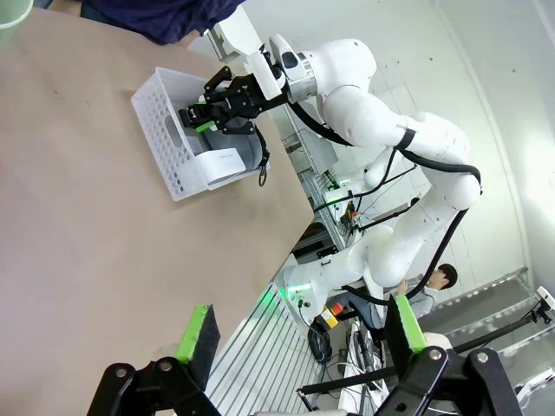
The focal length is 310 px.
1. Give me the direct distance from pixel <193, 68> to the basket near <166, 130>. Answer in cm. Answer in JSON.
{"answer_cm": 35.0}
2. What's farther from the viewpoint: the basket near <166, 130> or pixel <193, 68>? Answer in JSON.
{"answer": "pixel <193, 68>"}
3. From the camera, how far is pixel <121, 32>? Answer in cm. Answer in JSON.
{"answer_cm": 48.3}
